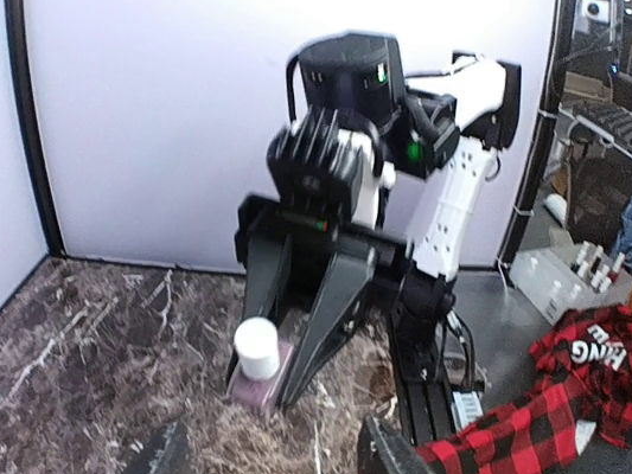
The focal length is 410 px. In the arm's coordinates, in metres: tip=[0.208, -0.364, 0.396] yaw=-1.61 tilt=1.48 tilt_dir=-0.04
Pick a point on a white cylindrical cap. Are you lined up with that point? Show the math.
White cylindrical cap: at (255, 340)
Where the gripper would land, going straight down: below the image
Error right in the image ~ -0.006 m
Error up in the image ~ 0.055 m
Image right, in the arm's axes = (cos(yaw), sin(yaw)) = (cos(-1.61), sin(-1.61)) = (-0.039, -0.999)
Image up, in the arm's axes = (-sin(yaw), cos(yaw)) = (0.999, -0.039)
Move = error right * image right + error up * image up = -0.006 * (-0.039, -0.999) + 0.055 * (0.999, -0.039) = (0.055, 0.004) m
Target = tip + move = (0.208, -0.364) + (0.055, 0.004) = (0.263, -0.360) m
Distance to move = sqrt(0.055**2 + 0.004**2) = 0.055 m
Lined up (within 0.02 m)? 0.055 >= 0.02, so no
